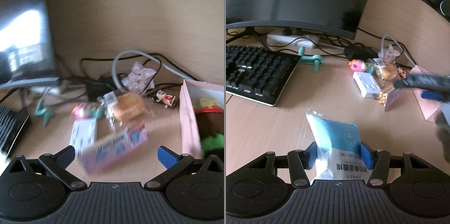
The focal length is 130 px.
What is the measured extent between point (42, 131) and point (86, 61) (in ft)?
0.76

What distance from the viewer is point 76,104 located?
1.110 feet

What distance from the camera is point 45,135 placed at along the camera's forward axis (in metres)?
0.27

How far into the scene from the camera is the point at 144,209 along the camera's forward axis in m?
0.04

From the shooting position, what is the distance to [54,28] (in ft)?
1.02

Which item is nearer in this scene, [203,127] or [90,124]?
[203,127]

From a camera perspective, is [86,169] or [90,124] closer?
[86,169]

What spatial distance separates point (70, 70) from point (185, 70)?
1.124ft

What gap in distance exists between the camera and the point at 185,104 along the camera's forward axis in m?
0.21

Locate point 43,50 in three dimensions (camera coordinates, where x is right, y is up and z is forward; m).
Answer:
(-0.138, 0.124, 0.211)

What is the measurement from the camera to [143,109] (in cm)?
24.4

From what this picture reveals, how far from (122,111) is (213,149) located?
0.564 ft

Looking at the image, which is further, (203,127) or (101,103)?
(101,103)

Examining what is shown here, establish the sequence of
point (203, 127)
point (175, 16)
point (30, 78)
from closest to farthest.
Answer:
point (203, 127), point (175, 16), point (30, 78)

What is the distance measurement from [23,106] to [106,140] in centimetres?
34.6

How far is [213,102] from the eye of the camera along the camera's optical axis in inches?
8.77

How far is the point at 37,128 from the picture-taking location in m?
0.29

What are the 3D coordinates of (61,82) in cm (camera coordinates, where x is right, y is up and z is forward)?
(-10.5, 6.3, 24.8)

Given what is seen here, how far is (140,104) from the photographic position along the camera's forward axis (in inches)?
9.61

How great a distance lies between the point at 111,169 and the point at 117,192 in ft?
0.50

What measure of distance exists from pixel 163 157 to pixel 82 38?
34.7 cm

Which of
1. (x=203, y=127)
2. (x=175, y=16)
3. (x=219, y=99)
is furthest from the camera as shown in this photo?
(x=219, y=99)

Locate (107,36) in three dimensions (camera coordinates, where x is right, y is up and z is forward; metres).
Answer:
(-0.013, 0.194, 0.289)
